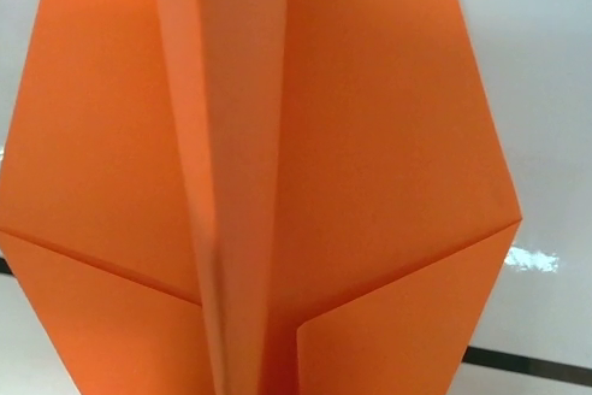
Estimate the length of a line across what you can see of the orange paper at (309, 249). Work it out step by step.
Physical span: about 10.1 cm
Endpoints: (3, 249), (505, 249)
Apparent span = 505 - 3 = 502 px
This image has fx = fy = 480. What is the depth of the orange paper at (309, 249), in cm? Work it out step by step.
Distance = focal length * physical span / apparent span = 480 * 10.1 / 502 = 9.7 cm
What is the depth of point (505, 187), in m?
0.091
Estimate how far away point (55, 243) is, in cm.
9.6
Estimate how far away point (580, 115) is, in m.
0.091
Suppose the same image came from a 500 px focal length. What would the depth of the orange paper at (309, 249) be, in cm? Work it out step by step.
Distance = focal length * physical span / apparent span = 500 * 10.1 / 502 = 10.1 cm
